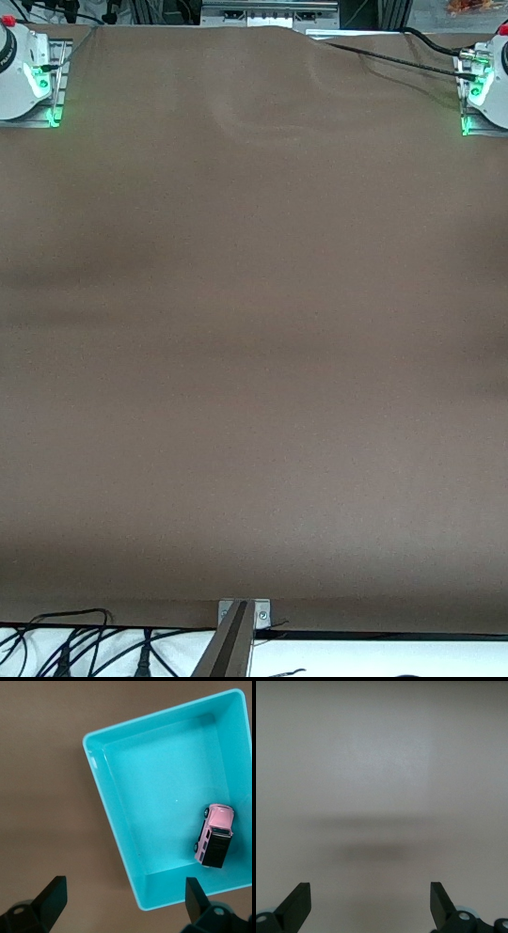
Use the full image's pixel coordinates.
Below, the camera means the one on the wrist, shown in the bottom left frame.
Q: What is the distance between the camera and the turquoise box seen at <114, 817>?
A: 356 mm
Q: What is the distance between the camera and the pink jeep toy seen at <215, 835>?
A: 370 mm
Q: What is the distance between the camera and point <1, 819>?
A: 457 mm
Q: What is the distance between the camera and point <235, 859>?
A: 415 mm
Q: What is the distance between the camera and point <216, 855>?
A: 380 mm
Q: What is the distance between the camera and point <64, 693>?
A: 387 mm
